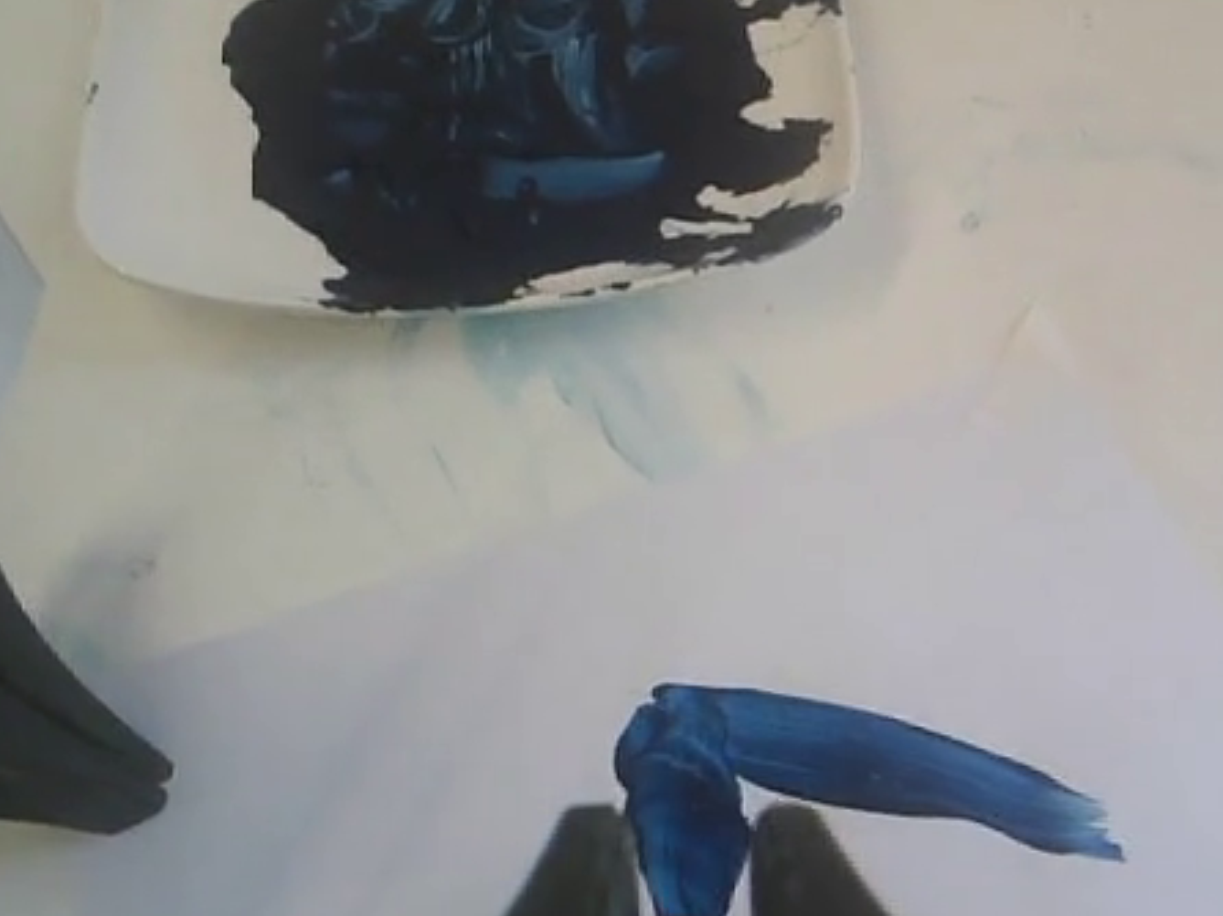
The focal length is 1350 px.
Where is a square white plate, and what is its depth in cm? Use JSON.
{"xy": [374, 133], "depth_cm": 43.7}
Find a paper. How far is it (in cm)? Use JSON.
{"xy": [963, 569], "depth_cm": 36.5}
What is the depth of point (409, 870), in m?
0.33
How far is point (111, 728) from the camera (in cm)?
31.1
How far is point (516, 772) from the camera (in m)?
0.34
